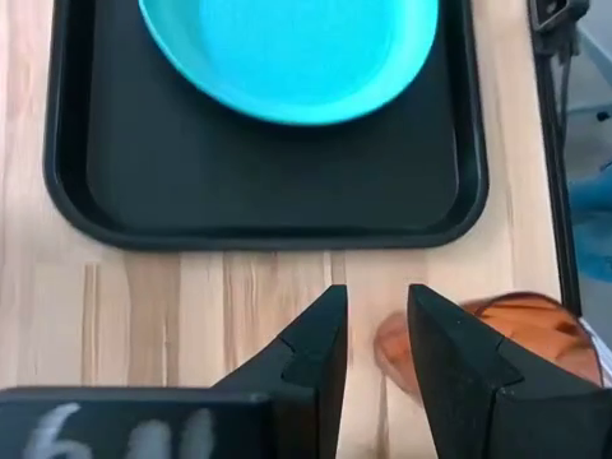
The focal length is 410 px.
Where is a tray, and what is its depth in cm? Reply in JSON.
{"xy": [176, 176], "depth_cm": 33.4}
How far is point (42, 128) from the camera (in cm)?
31.7
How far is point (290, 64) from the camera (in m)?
0.366
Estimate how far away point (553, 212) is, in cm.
42.4
